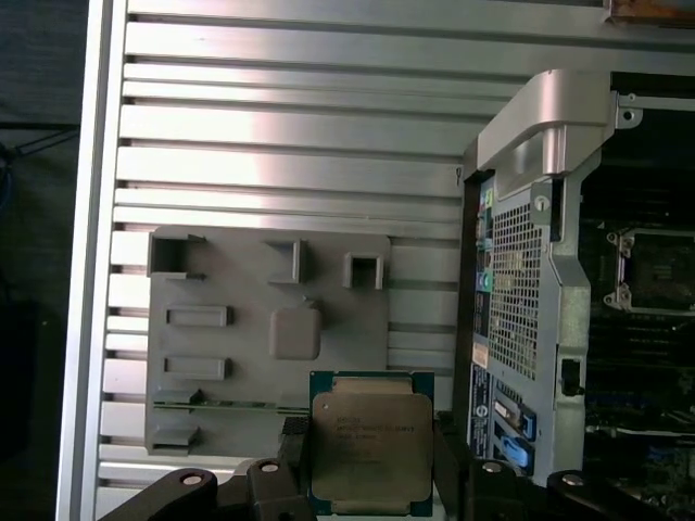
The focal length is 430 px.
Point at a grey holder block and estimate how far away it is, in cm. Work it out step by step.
Location: (363, 268)
Edges: (343, 269), (384, 271)
Span in pixels = √((384 − 343)² + (271 − 269)²) = 41 px
Real span ≈ 3.4 cm
Depth = focal length × real span ÷ span in pixels = 430 × 3.4 ÷ 41 = 35.7 cm
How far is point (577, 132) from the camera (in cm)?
23.4
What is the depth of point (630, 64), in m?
0.407
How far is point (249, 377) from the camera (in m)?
0.392
